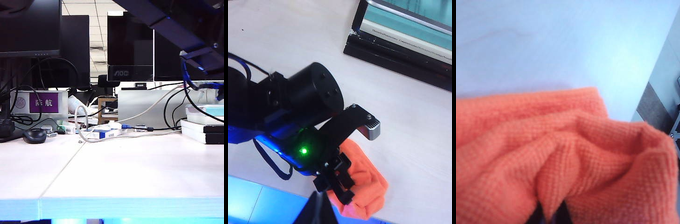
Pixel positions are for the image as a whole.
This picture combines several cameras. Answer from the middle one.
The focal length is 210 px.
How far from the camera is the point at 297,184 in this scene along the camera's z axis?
0.357 m

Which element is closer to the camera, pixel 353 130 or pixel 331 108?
pixel 331 108

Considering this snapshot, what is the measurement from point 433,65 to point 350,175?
317 mm

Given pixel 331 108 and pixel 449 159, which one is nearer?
pixel 331 108

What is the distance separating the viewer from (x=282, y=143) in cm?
25.0

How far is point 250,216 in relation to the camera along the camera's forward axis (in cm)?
98.3

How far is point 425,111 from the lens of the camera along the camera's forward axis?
478 millimetres

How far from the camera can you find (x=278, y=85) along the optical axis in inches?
8.29

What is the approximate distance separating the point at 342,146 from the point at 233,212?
89.0 centimetres

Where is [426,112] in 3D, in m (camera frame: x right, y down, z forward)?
(0.192, 0.001, 0.477)

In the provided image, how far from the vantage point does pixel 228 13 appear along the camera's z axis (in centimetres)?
47.7

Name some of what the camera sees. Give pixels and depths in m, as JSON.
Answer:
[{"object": "table", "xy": [411, 121], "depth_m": 0.459}, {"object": "rag", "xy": [362, 184], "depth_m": 0.332}]

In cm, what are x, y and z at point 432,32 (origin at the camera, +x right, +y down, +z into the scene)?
(19.5, -16.9, 45.1)

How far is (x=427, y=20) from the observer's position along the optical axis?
449mm

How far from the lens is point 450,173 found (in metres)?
0.426

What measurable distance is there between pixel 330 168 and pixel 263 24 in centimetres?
37.7

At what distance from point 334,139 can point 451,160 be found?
28.6cm

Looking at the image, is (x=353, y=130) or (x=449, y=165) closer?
(x=353, y=130)
